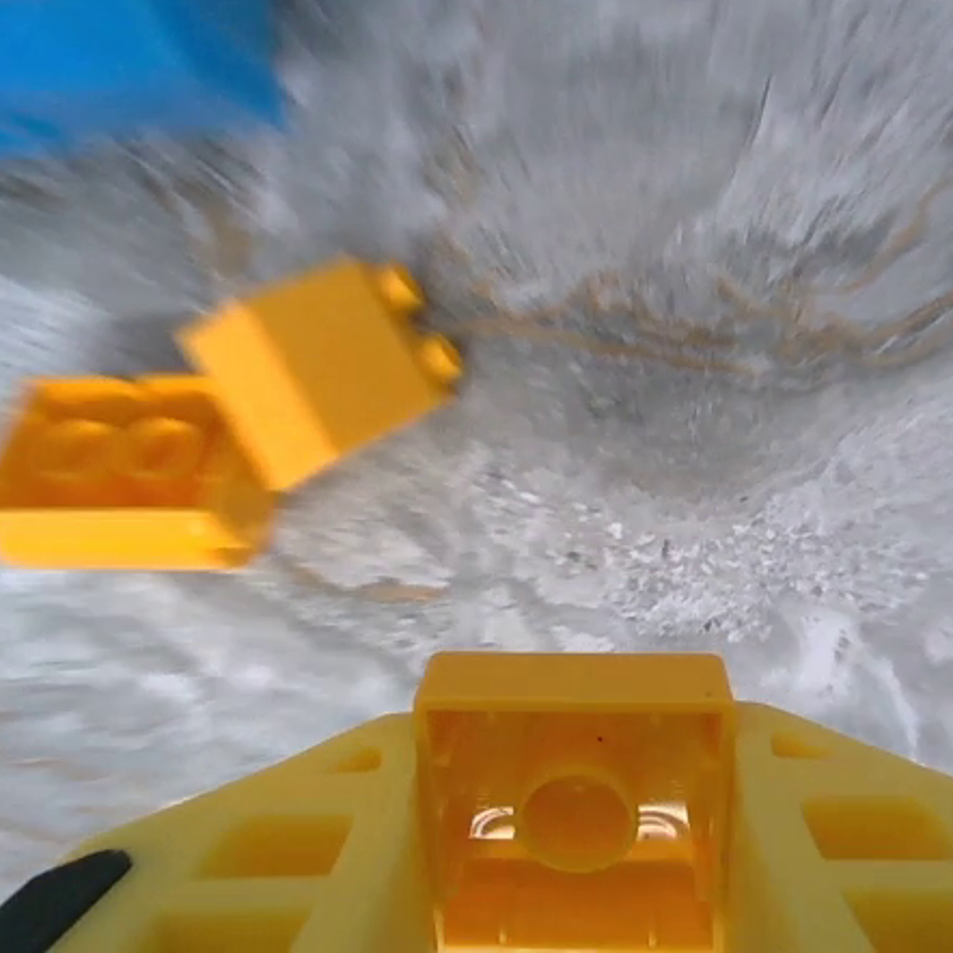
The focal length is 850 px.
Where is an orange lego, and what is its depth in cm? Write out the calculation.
Location: (320, 365)
Edges: (282, 282), (369, 441)
Span in the image = √((369 - 282)² + (441 - 282)²) = 181 px
True span ≈ 3.1 cm
Depth = focal length × true span / span in the image = 850 × 3.1 / 181 = 14.6 cm
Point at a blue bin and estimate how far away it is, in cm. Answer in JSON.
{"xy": [139, 26], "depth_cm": 10.9}
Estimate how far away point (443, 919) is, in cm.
8.3
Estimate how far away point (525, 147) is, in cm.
16.4
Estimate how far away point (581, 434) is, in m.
0.169
